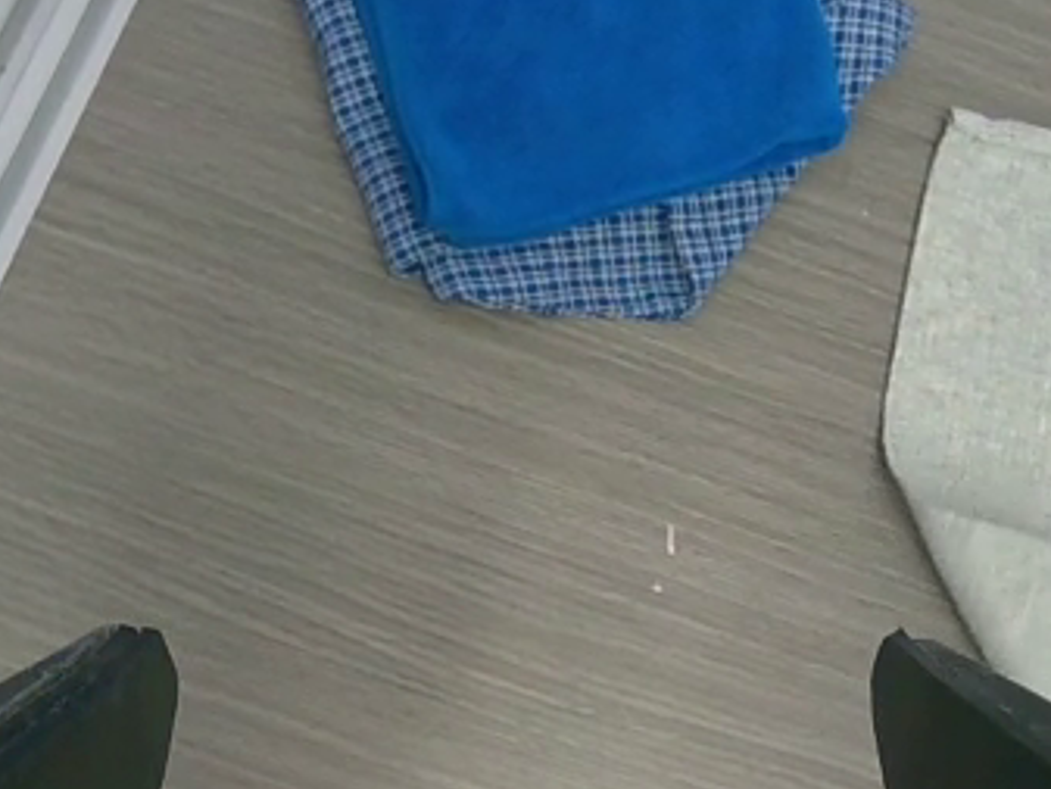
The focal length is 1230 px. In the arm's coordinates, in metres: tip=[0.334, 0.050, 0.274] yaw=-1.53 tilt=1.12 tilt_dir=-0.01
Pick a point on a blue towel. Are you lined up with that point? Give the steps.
Blue towel: at (590, 14)
Going straight down, the gripper lands at: (437, 757)
Offset right in the picture ≈ 0.045 m
Offset up in the picture ≈ 0.248 m
Picture right, in the arm's axes = (cos(yaw), sin(yaw)) = (cos(-1.53), sin(-1.53)) = (0.041, -0.999)
Picture up, in the arm's axes = (-sin(yaw), cos(yaw)) = (0.999, 0.041)
Move = offset right * picture right + offset up * picture up = 0.045 * (0.041, -0.999) + 0.248 * (0.999, 0.041) = (0.250, -0.035) m
Target = tip + move = (0.334, 0.050) + (0.250, -0.035) = (0.584, 0.015) m
Length of the move = sqrt(0.250^2 + (-0.035)^2) = 0.252 m
Lined up (within 0.02 m)? 0.252 >= 0.02, so no
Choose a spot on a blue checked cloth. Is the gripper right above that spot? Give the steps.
Blue checked cloth: at (647, 263)
Going straight down, the gripper lands at: (437, 757)
Offset right in the picture ≈ 0.069 m
Offset up in the picture ≈ 0.168 m
Picture right, in the arm's axes = (cos(yaw), sin(yaw)) = (cos(-1.53), sin(-1.53)) = (0.041, -0.999)
Picture up, in the arm's axes = (-sin(yaw), cos(yaw)) = (0.999, 0.041)
Move = offset right * picture right + offset up * picture up = 0.069 * (0.041, -0.999) + 0.168 * (0.999, 0.041) = (0.171, -0.062) m
Target = tip + move = (0.334, 0.050) + (0.171, -0.062) = (0.505, -0.012) m
Length of the move = sqrt(0.171^2 + (-0.062)^2) = 0.182 m
Lined up (within 0.02 m)? 0.182 >= 0.02, so no
